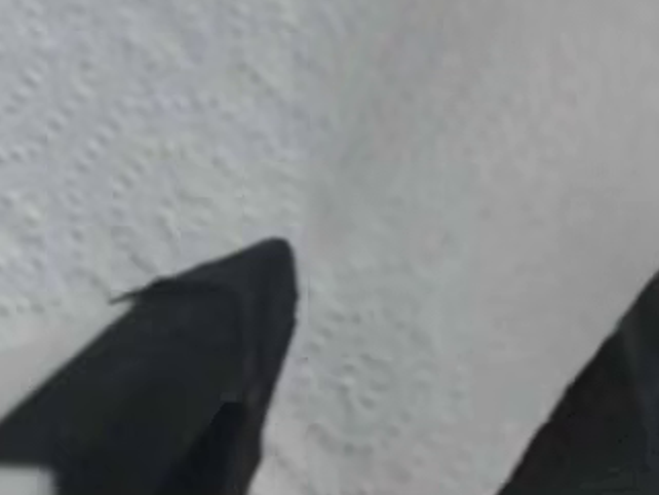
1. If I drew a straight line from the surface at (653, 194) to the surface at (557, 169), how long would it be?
0.014 metres
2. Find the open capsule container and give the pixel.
I can't see the open capsule container here.
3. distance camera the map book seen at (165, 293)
I don't see any map book in this image.
